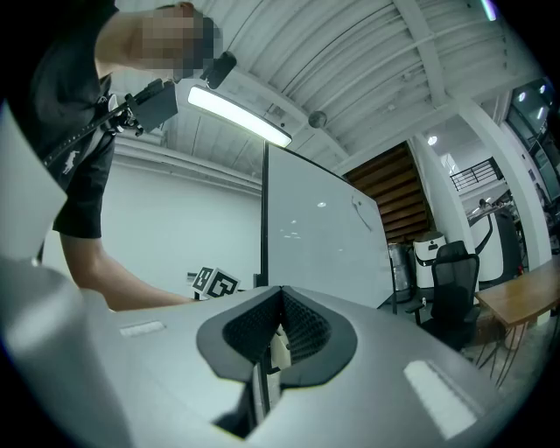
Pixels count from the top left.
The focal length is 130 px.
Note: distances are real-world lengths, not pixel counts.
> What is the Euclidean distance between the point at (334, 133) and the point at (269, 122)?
Straight line: 98.6 centimeters.
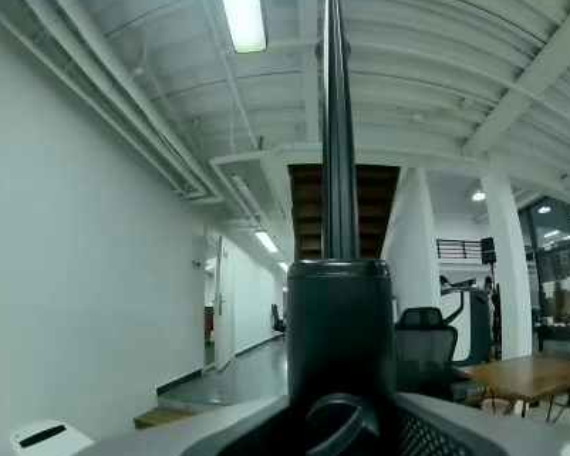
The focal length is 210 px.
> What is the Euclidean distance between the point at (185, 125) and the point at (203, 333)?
Straight line: 257.3 centimeters.
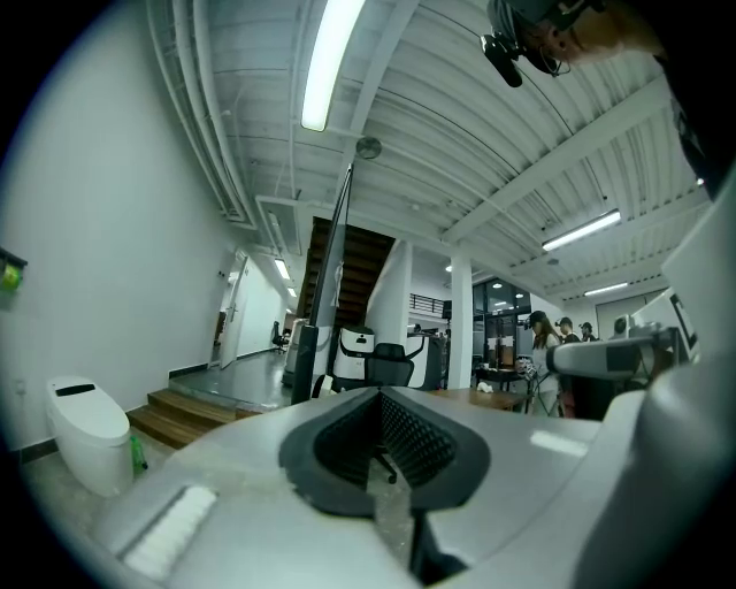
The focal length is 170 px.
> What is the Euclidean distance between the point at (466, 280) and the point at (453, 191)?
Straight line: 126.7 centimeters.
